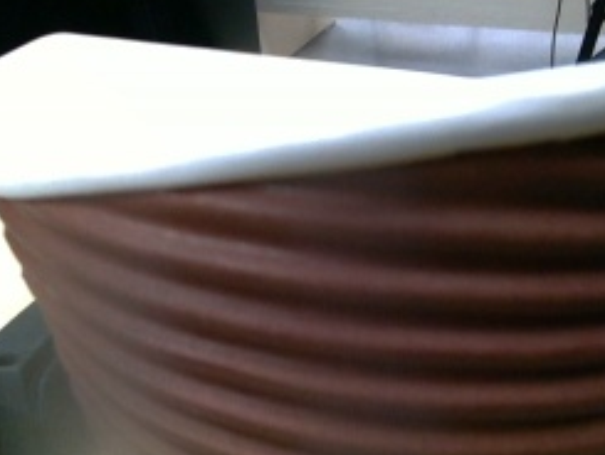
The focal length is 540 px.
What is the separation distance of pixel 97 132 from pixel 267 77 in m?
0.131

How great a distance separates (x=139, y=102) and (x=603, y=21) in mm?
808

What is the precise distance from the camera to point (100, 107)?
0.421m

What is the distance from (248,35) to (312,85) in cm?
110.6

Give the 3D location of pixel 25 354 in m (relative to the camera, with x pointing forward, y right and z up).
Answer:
(0.068, -0.035, -0.016)

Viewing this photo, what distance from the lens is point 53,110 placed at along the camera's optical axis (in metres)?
0.431

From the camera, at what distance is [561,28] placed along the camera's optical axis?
137.8 centimetres

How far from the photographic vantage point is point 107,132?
1.268ft

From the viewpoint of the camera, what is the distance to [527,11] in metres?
1.400

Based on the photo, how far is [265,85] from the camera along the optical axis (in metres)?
0.407

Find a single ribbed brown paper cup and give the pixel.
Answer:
(396, 362)

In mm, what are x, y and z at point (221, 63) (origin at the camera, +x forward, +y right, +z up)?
(451, -67, 136)

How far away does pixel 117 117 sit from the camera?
40.4 centimetres

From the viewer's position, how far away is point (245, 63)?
0.443 metres
